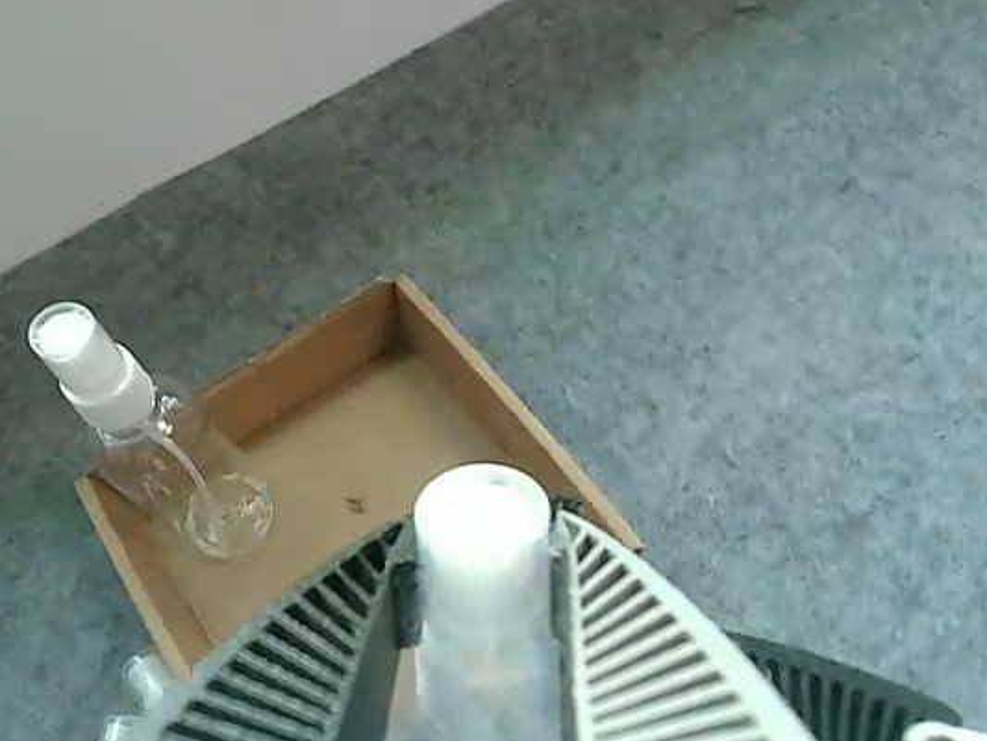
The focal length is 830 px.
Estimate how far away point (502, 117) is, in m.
0.44
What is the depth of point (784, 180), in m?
0.40
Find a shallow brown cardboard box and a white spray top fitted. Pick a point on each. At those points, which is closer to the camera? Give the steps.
Shallow brown cardboard box: pixel (487, 391), depth ≈ 32.2 cm
White spray top fitted: pixel (147, 430), depth ≈ 26.2 cm
Depths: 26.2 < 32.2
Answer: white spray top fitted
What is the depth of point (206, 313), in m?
0.40
